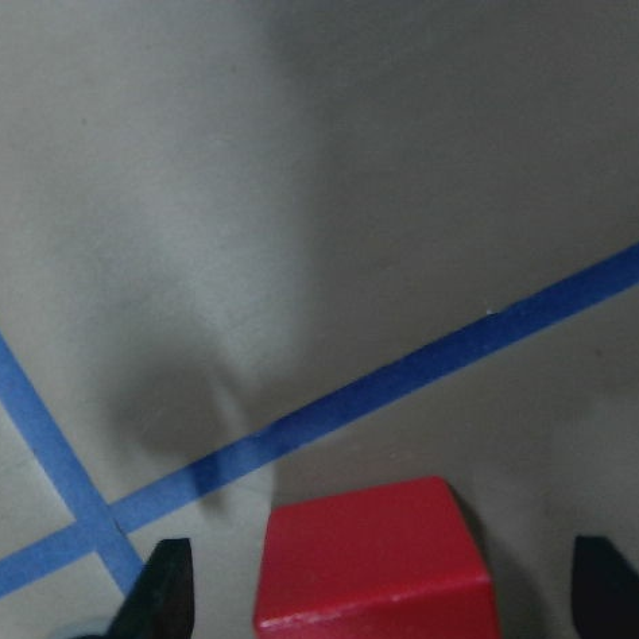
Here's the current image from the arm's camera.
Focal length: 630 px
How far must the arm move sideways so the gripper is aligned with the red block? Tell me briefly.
Should be 0.3 centimetres to the left.
